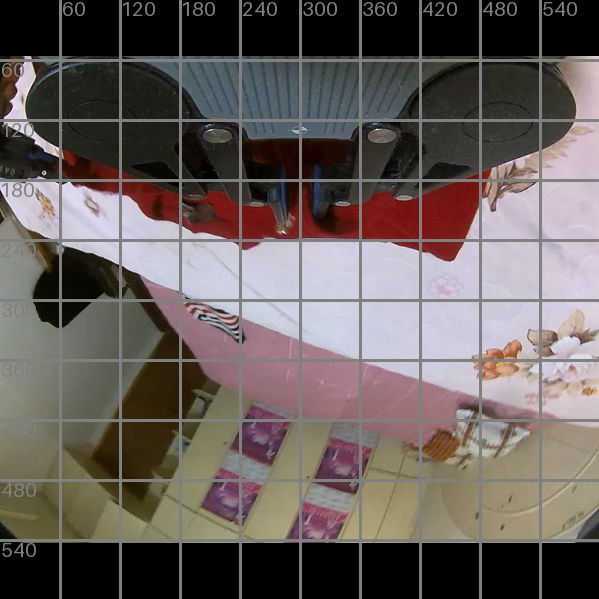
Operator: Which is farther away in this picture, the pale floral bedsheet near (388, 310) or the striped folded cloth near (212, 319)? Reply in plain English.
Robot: Looks like the striped folded cloth.
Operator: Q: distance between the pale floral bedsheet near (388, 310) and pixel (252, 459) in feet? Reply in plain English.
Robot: approx 7.5 feet
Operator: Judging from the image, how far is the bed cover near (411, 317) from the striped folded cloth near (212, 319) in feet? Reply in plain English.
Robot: About 2.8 feet apart.
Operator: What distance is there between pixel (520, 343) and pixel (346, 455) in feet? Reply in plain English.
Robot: Looks like 7.4 feet.
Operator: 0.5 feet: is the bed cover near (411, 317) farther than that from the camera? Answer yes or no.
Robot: yes
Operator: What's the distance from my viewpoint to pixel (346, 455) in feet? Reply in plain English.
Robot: Estimated at 6.6 feet.
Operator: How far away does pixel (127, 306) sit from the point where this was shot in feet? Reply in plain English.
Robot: It's roughly 8.6 feet from the lens.
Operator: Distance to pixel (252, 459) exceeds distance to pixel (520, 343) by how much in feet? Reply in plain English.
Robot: It's 5.8 feet deeper.
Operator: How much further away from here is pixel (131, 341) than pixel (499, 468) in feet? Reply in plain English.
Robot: About 6.0 feet.
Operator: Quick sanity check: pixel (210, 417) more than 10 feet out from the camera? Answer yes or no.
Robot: no
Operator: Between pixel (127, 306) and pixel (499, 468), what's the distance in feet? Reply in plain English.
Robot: Close to 11.4 feet.
